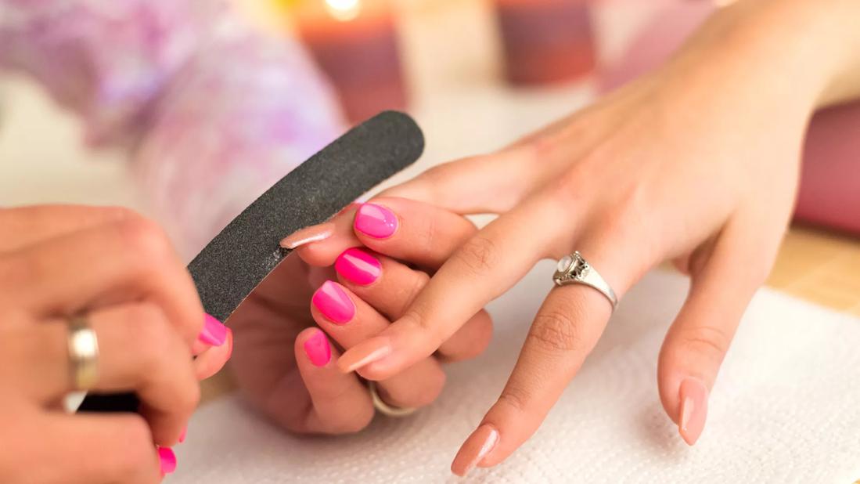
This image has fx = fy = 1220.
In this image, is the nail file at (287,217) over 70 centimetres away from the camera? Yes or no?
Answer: No.
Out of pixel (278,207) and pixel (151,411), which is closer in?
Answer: Pixel (151,411).
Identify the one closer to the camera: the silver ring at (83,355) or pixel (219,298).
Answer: The silver ring at (83,355).
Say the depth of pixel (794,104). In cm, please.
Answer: Approx. 49.9 centimetres.
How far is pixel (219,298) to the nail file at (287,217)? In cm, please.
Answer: Approx. 3.7 centimetres.
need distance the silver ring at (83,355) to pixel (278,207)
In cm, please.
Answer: Approx. 11.6 centimetres.
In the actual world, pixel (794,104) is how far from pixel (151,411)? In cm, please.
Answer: Approx. 29.6 centimetres.
